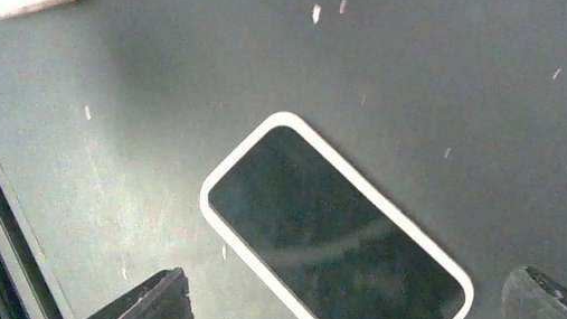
How far does the hand have to reach forward to get level with the phone at x=351, y=265? Roughly is fine.
Answer:
About 12 cm
How far does the hand have to reach forward to get level with the white-rimmed case at x=279, y=120? Roughly is fine.
Answer:
About 17 cm
Is the white-rimmed case at x=279, y=120 rightward of where the gripper currently is? Answer yes or no.
Answer:
No
